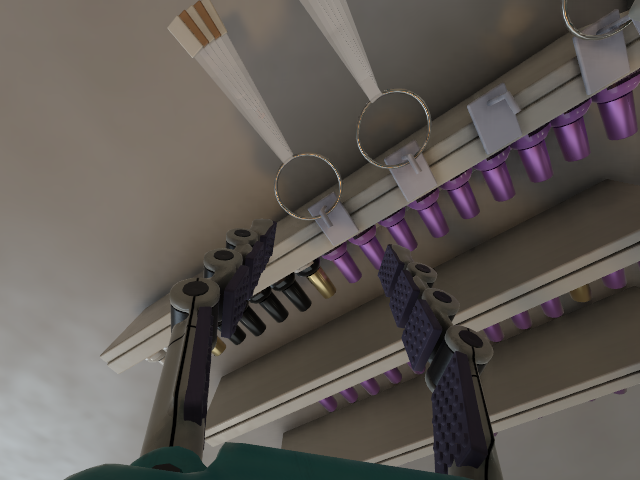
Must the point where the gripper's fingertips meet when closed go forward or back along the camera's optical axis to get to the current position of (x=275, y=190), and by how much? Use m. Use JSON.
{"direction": "forward", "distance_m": 0.052}

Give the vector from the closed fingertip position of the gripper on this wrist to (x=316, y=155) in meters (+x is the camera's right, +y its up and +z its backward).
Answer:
(-0.007, 0.071, -0.041)

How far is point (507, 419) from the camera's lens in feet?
1.050

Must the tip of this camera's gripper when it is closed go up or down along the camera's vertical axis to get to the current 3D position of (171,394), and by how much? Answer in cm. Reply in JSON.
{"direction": "down", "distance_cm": 2.2}

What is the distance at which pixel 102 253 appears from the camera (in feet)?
1.123

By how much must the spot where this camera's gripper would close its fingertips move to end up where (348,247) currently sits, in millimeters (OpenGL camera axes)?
(30, 3, -183)

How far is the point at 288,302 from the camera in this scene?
0.366 meters

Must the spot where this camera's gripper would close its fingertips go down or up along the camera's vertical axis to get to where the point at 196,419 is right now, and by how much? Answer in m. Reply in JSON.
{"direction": "down", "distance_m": 0.026}

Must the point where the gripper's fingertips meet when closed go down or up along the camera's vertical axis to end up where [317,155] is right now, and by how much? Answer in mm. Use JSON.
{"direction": "up", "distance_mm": 71}

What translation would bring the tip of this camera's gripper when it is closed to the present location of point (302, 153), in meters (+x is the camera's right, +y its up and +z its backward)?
(-0.017, 0.072, -0.041)

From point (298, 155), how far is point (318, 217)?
48mm

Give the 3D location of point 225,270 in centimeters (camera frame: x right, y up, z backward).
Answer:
(-3.6, -1.2, -10.3)

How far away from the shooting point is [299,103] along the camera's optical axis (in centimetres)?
27.0

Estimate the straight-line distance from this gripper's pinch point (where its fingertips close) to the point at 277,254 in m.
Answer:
0.103

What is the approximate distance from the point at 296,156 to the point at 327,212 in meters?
0.046

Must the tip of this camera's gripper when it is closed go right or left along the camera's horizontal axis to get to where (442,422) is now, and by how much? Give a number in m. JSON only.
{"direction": "right", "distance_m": 0.030}

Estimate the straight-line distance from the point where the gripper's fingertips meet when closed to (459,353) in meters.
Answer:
0.077

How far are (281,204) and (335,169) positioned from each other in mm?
48

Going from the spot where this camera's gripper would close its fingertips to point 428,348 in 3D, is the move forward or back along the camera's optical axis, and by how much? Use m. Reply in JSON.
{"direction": "back", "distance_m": 0.049}

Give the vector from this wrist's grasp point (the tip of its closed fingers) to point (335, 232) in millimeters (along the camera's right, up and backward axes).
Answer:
(8, 18, -78)
